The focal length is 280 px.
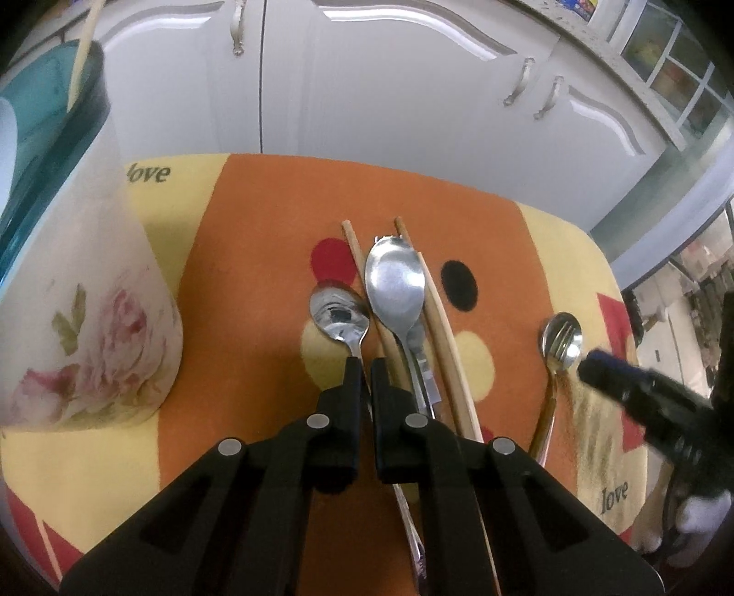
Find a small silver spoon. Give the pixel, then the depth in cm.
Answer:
(339, 316), 14.4 cm

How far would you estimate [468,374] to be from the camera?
14.8 centimetres

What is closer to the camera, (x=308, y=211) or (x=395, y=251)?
(x=395, y=251)

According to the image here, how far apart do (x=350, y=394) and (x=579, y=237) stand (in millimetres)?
310

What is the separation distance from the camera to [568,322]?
6.15 inches

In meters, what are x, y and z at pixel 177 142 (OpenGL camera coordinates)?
(-0.375, 0.320, -0.414)

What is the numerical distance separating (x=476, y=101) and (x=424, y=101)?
92 millimetres

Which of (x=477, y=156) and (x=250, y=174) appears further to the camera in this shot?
(x=477, y=156)

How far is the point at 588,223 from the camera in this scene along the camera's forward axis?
0.605 metres

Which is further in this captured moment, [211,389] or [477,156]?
[477,156]

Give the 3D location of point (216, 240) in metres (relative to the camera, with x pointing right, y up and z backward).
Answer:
(-0.090, 0.037, -0.155)

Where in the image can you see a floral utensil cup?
(77, 293)

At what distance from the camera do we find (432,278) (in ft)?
0.566

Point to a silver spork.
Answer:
[394, 286]

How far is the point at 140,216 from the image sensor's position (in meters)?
0.152

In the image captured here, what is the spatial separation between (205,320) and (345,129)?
44.1cm

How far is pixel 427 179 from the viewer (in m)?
0.218

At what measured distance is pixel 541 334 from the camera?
0.172 metres

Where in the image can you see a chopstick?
[85, 50]

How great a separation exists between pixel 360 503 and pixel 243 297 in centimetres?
12.1

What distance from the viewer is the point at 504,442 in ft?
0.209
